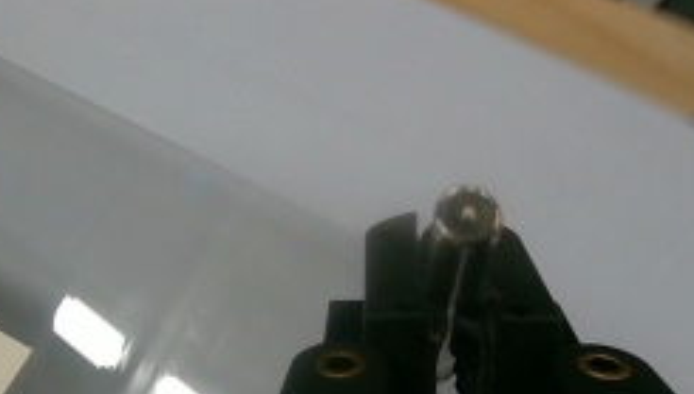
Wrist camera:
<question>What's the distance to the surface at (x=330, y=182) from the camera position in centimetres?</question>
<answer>22.1</answer>
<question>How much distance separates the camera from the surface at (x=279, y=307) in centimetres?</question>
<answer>19.1</answer>
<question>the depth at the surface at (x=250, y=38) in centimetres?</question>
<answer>26.8</answer>
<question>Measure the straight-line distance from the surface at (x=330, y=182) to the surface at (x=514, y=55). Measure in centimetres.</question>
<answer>10.2</answer>
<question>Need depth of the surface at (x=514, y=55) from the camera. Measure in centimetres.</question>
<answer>26.1</answer>
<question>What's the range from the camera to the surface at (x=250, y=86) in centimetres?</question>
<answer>25.0</answer>
